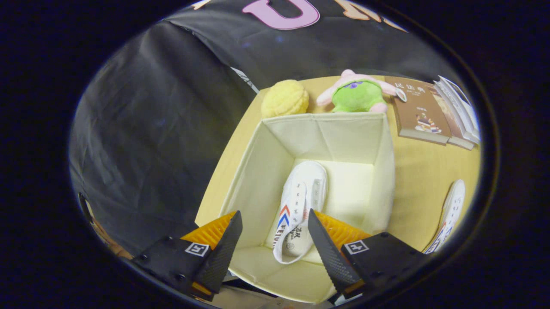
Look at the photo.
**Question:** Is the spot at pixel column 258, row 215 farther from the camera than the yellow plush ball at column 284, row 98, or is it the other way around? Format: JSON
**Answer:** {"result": "yellow plush ball at column 284, row 98"}

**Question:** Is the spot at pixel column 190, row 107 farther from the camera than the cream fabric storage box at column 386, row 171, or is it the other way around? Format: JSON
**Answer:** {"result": "spot at pixel column 190, row 107"}

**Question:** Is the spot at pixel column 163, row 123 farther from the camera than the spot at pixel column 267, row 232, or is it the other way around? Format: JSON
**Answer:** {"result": "spot at pixel column 163, row 123"}

